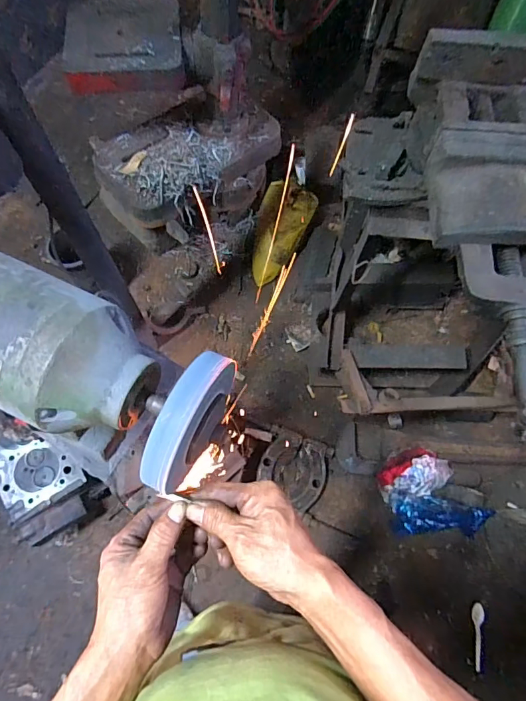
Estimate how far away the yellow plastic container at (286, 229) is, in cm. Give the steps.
Edges: (300, 186), (257, 287)
Physical size across the view: about 37.4 cm
Size in pixels = sqrt((300 - 257)^2 + (287 - 186)^2) = 110 px
Focal length: about 430 px
Distance from the camera = focal length * physical size / size in pixels = 430 * 37.4 / 110 = 146.2 cm
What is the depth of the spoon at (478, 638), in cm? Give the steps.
Edges: (478, 601), (478, 674)
Physical size across the view: about 18.9 cm
Size in pixels = 674 - 601 = 73 px
Distance from the camera = focal length * physical size / size in pixels = 430 * 18.9 / 73 = 111.3 cm
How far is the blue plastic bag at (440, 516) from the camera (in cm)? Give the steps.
Edges: (389, 507), (493, 514)
Physical size across the view: about 28.0 cm
Size in pixels = sqrt((493 - 389)^2 + (514 - 507)^2) = 104 px
Distance from the camera = focal length * physical size / size in pixels = 430 * 28.0 / 104 = 115.8 cm
